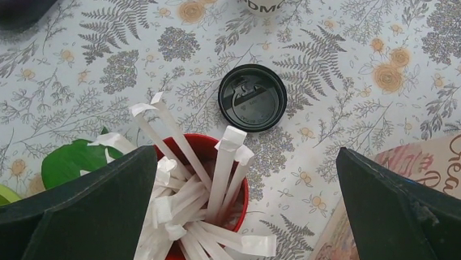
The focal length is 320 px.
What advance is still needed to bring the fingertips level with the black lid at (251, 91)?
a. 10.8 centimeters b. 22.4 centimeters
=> b
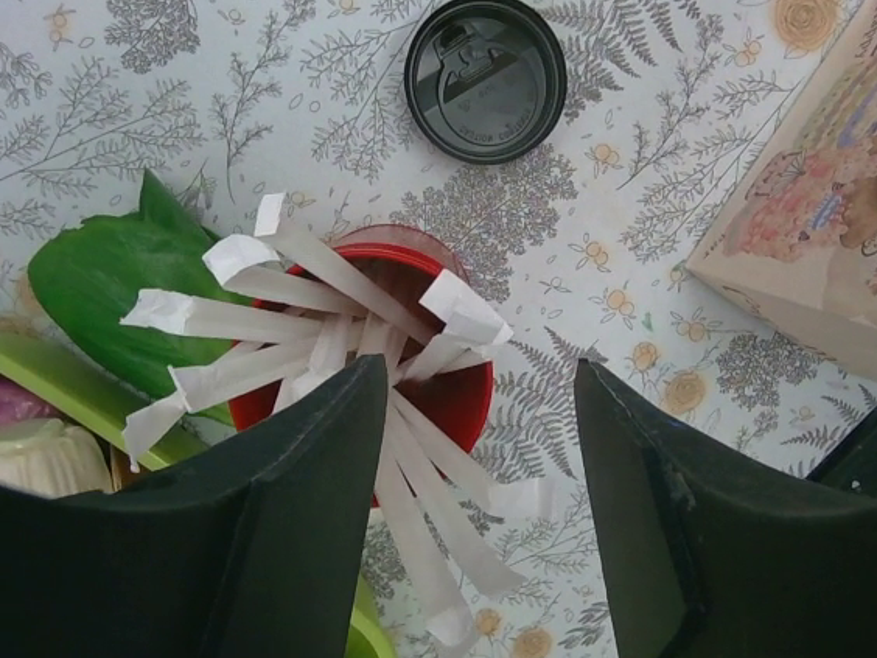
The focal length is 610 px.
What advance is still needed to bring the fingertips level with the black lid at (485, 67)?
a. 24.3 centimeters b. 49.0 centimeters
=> a
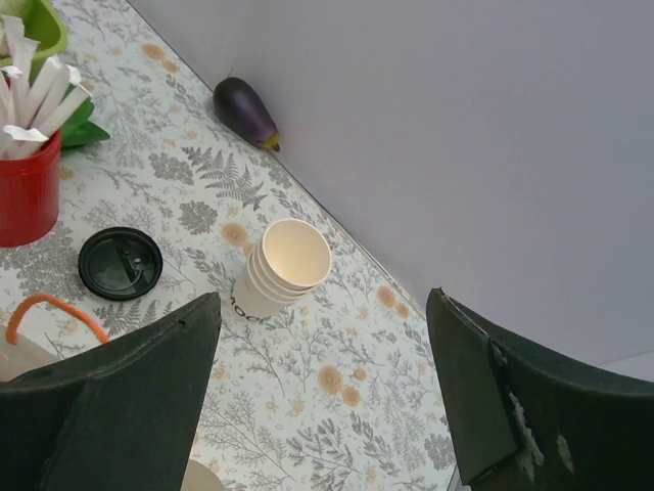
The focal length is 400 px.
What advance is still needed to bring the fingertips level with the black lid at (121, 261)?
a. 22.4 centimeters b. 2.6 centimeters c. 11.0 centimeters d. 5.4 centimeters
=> a
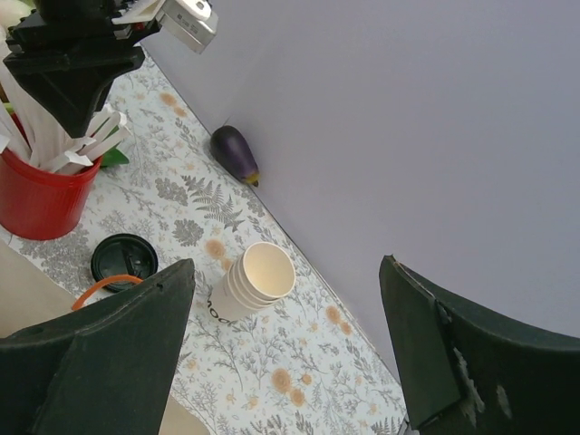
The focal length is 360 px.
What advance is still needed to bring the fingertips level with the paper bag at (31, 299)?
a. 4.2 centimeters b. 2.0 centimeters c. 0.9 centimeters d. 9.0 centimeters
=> a
